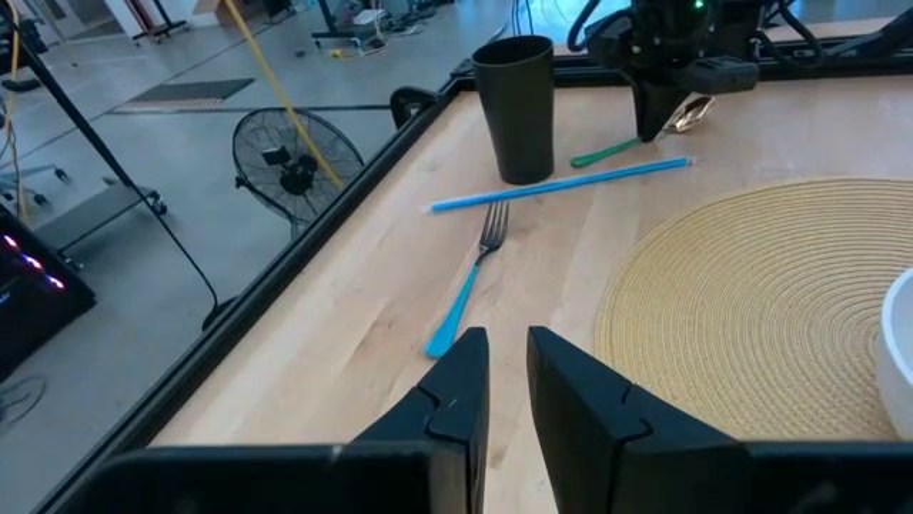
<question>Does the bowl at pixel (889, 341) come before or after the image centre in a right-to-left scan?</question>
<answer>before</answer>
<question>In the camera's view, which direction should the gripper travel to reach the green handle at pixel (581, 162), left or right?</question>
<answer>right</answer>
